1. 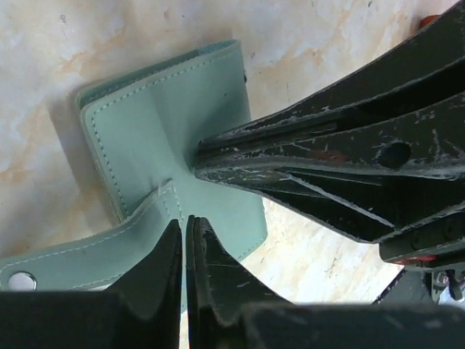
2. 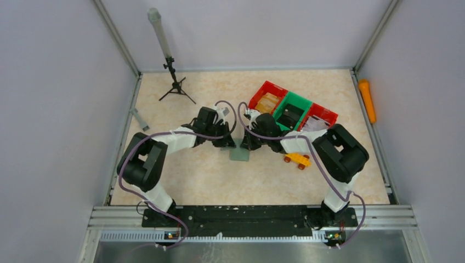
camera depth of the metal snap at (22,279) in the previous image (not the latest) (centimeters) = 13
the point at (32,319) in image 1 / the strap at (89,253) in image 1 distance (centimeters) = 11
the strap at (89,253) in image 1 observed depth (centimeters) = 14
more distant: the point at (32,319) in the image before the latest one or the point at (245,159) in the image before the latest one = point at (245,159) in the image before the latest one
